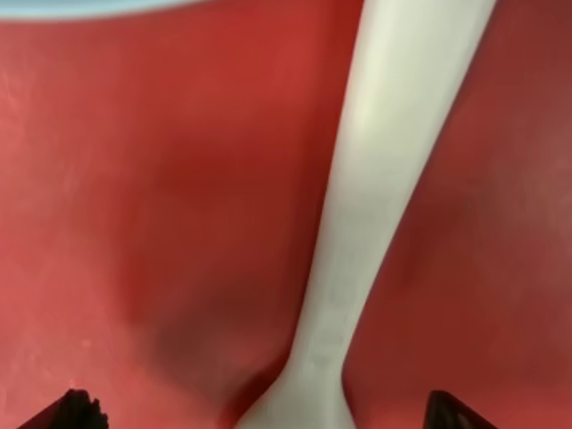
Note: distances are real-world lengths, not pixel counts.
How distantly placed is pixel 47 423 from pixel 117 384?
41 mm

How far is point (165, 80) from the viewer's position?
0.093 metres

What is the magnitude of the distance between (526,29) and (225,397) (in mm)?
101

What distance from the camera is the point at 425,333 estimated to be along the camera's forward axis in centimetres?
12.4

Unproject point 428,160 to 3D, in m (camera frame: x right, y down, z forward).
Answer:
(0.029, -0.011, 0.107)

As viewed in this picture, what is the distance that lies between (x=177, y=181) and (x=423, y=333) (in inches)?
2.69

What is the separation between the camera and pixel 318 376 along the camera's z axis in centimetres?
11.7

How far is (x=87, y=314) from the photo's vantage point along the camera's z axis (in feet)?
0.354

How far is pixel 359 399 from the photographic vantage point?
0.423 ft

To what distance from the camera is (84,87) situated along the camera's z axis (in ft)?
0.299

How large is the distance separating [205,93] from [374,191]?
3.8 centimetres

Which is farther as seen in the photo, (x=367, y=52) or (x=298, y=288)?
(x=298, y=288)

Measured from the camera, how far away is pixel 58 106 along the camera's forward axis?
9.2cm

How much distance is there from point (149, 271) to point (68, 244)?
0.017 metres

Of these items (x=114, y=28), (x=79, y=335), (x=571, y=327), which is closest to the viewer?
(x=114, y=28)

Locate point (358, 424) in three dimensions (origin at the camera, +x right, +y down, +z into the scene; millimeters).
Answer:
(18, 54, 132)

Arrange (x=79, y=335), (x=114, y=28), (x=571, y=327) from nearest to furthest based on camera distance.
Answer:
(x=114, y=28) < (x=79, y=335) < (x=571, y=327)

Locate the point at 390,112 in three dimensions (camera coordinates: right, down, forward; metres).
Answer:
(0.019, -0.019, 0.097)

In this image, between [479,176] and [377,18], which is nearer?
[377,18]

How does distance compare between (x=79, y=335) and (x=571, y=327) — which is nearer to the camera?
(x=79, y=335)

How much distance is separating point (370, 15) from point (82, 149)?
0.057 metres

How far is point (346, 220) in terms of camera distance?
10.5cm

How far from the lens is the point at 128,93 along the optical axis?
0.093 m
